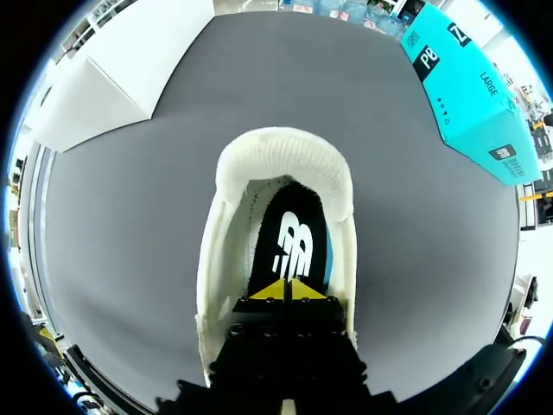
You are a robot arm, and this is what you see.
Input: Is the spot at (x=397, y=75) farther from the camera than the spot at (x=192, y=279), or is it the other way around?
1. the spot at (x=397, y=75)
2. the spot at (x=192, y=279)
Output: 1
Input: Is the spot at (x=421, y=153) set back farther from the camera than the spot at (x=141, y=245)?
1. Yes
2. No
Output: 1
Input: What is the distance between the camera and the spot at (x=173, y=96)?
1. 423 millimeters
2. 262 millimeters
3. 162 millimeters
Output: 3
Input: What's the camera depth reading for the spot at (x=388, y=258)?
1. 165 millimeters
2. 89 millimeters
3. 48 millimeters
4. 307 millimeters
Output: 1
